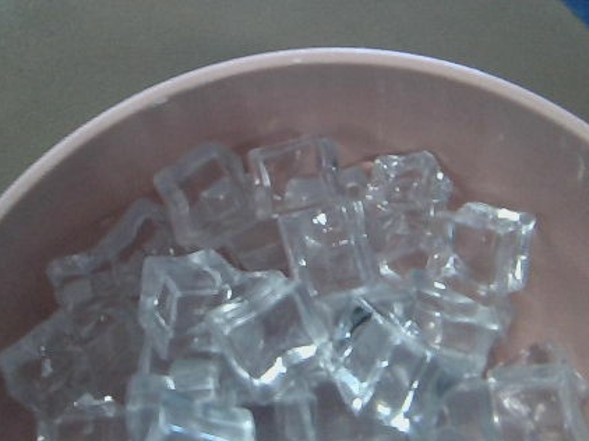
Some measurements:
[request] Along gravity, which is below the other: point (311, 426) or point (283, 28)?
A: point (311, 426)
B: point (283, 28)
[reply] B
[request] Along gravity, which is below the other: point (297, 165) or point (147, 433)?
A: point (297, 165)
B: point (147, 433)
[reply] A
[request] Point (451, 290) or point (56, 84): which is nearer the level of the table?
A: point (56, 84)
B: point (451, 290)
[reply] A
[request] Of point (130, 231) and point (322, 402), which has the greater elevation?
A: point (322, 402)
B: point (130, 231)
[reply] A
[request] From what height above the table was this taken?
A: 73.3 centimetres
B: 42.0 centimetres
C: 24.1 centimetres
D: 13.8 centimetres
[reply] C
